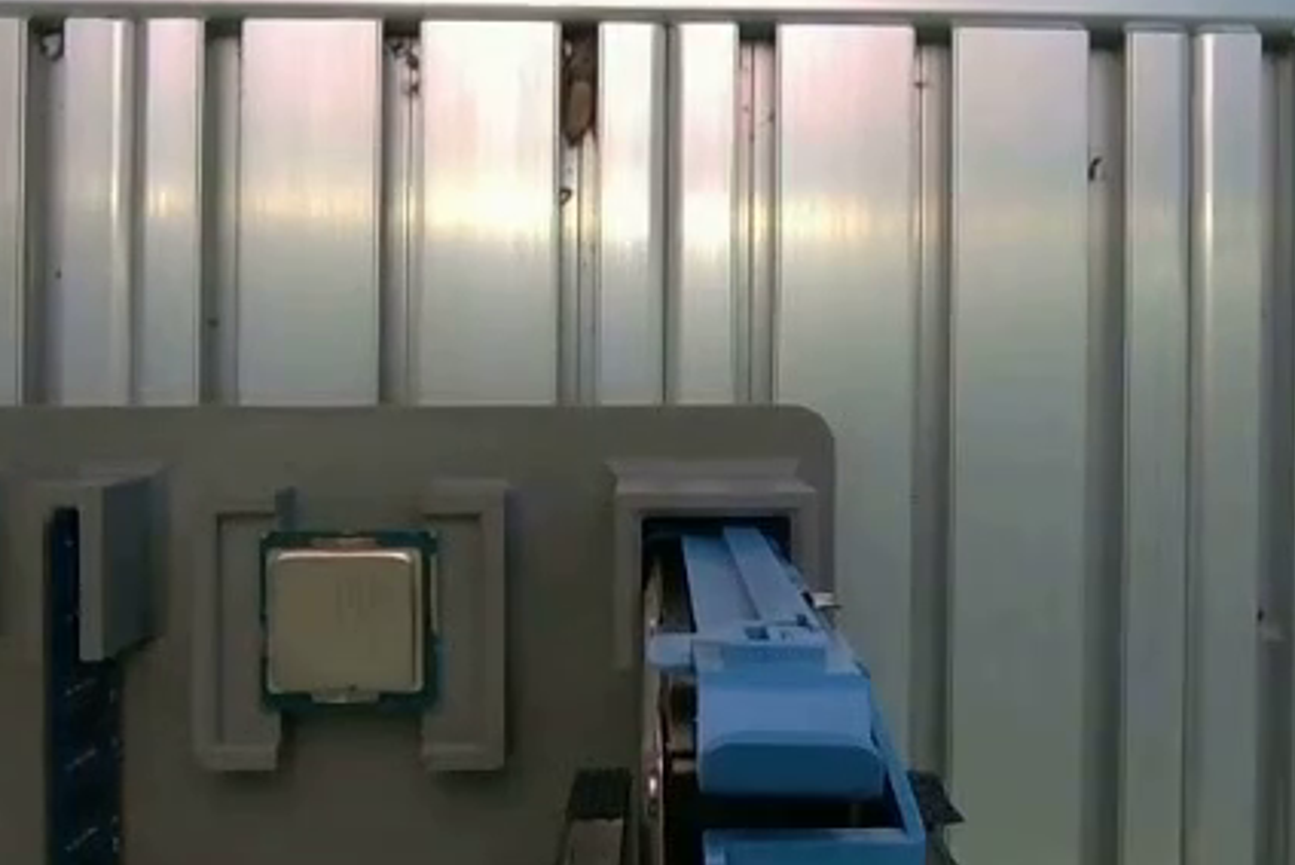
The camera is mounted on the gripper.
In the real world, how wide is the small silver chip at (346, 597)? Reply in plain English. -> The width across the small silver chip at (346, 597) works out to 1.3 inches.
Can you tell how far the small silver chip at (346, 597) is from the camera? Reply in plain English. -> The distance from the camera to the small silver chip at (346, 597) is 9.8 inches.
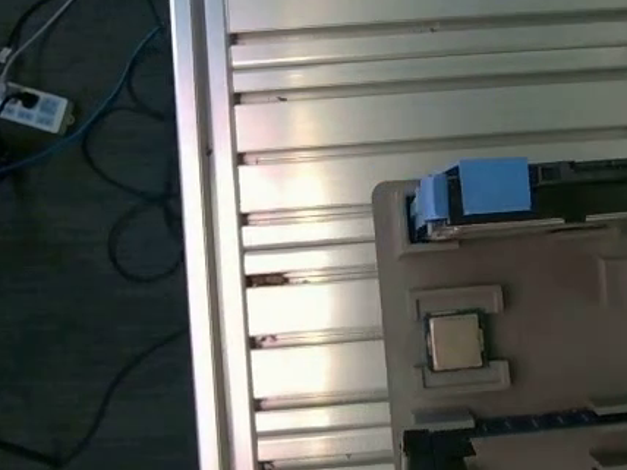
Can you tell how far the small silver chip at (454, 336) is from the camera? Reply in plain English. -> The distance from the camera to the small silver chip at (454, 336) is 14.1 inches.
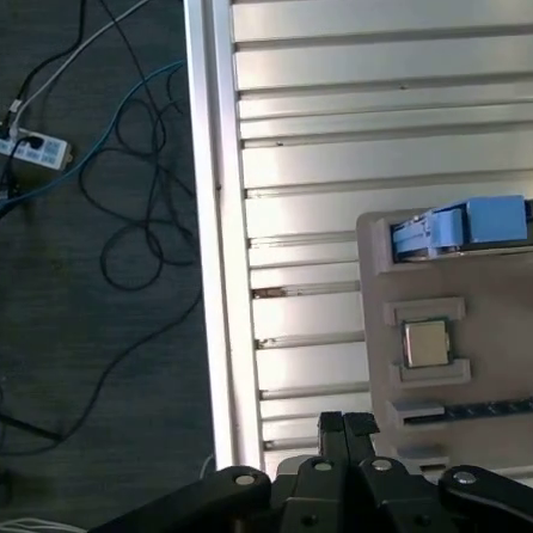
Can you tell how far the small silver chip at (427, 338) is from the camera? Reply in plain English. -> The distance from the camera to the small silver chip at (427, 338) is 14.0 inches.
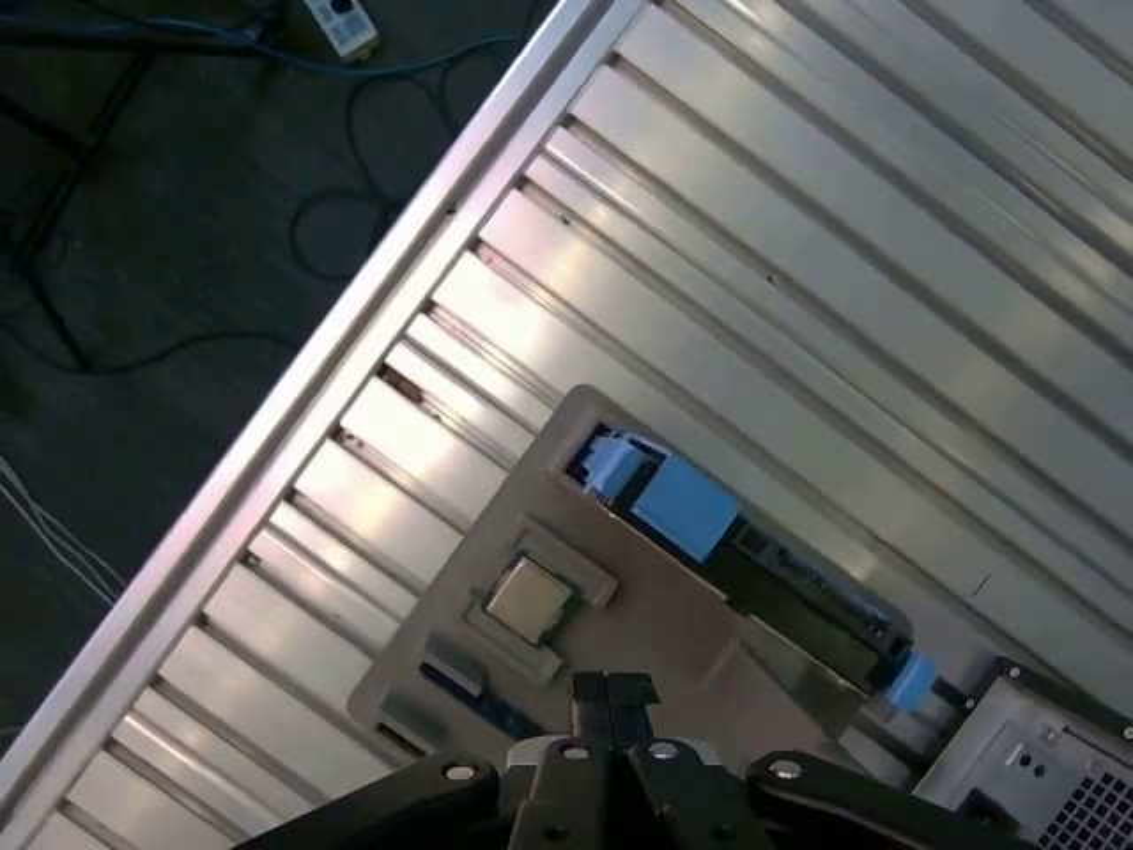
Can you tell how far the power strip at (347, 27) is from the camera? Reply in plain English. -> The distance from the camera to the power strip at (347, 27) is 46.0 inches.
